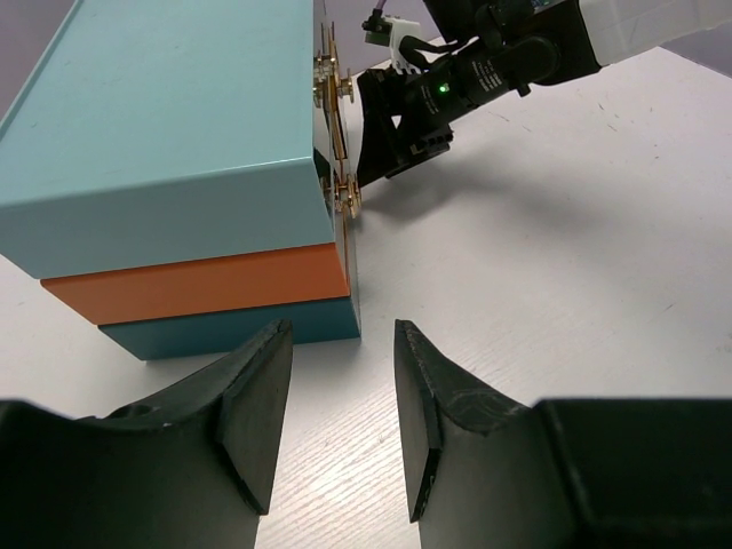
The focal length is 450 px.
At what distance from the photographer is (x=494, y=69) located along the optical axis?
37.9 centimetres

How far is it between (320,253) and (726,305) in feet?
1.271

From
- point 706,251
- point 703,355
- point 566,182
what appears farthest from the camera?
point 566,182

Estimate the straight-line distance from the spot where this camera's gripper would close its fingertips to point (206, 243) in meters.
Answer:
0.190

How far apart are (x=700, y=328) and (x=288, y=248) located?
0.381 meters

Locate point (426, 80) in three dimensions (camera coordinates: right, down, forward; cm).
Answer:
(6.4, -18.5, 41.8)

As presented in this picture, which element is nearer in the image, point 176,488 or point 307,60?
point 176,488

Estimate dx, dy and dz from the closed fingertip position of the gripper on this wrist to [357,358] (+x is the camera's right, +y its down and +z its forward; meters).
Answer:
(0.005, 0.061, 0.288)

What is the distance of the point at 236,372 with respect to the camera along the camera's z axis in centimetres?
9.6

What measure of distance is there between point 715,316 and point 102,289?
53.5 cm

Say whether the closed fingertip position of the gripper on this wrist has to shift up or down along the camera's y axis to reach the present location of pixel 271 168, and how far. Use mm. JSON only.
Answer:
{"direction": "up", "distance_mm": 80}

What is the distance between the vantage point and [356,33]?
66.4cm

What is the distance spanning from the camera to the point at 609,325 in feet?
1.385

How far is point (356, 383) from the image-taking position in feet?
1.389

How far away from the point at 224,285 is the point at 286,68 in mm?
166

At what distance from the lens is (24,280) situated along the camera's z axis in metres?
0.551

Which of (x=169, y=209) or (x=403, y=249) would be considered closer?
(x=169, y=209)

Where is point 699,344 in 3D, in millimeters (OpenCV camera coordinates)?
(308, 60, 400)

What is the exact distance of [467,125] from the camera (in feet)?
1.990

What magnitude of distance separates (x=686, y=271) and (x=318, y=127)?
0.395m

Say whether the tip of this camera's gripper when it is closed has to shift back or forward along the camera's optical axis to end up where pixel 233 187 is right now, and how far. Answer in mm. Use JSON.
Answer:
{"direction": "forward", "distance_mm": 117}

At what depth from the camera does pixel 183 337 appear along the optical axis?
0.419m

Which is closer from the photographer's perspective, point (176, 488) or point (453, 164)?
point (176, 488)

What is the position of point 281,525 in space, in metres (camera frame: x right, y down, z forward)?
(-0.062, 0.202, 0.364)

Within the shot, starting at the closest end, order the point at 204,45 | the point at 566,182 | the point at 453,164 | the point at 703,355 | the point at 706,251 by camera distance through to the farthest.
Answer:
the point at 204,45 < the point at 703,355 < the point at 706,251 < the point at 566,182 < the point at 453,164

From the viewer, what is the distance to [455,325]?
1.455ft

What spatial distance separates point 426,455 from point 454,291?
400 millimetres
